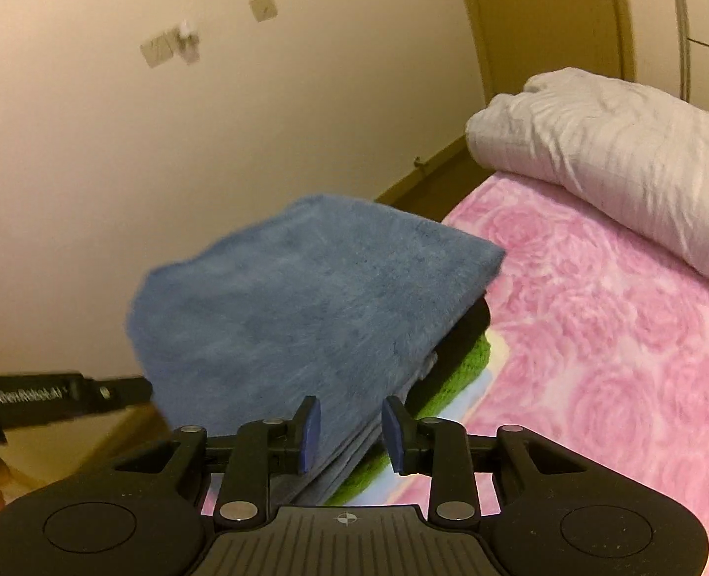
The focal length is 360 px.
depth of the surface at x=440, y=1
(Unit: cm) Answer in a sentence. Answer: The estimated depth of the surface at x=440, y=1 from the camera is 151 cm.
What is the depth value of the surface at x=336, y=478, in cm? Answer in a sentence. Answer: As far as I can tell, the surface at x=336, y=478 is 20 cm from the camera.
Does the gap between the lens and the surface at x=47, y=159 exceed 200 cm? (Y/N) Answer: N
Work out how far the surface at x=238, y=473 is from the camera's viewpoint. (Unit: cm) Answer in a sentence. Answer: The distance from the camera to the surface at x=238, y=473 is 7 cm.
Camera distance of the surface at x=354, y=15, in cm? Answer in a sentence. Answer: The surface at x=354, y=15 appears at a camera distance of 124 cm.
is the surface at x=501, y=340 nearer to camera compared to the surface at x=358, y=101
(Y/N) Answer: Y
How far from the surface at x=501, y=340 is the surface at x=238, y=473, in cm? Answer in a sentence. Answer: The surface at x=501, y=340 lies at a distance from the surface at x=238, y=473 of about 40 cm.
